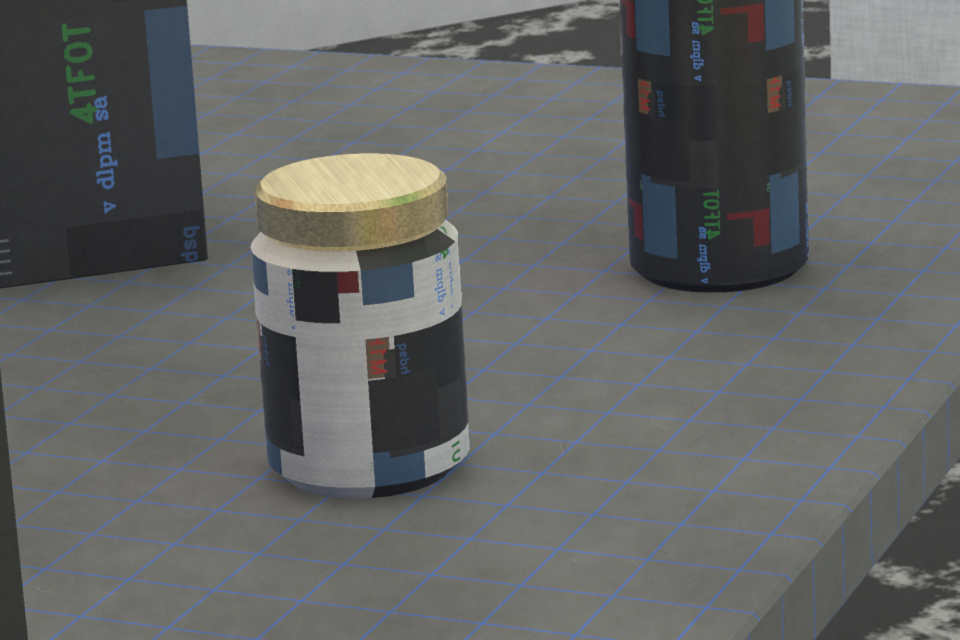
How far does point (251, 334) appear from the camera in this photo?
1.225 metres

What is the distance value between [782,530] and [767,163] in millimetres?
237

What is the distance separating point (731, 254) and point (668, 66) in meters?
0.072

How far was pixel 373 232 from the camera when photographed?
1036mm

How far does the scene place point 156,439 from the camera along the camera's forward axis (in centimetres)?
112.6

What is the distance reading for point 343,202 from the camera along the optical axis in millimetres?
1035

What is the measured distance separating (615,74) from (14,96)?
0.365 m

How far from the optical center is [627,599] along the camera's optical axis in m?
0.980

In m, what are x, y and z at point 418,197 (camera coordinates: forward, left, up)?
(1.042, 0.019, 0.037)

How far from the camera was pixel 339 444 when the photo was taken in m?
1.055

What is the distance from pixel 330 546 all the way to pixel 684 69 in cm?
26.9

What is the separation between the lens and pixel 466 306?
48.90 inches

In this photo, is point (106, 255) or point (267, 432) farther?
point (106, 255)

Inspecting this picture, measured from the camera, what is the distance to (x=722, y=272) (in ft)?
4.052

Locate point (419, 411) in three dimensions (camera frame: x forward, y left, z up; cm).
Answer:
(105.6, 1.9, -2.8)

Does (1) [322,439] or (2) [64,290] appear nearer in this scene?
(1) [322,439]
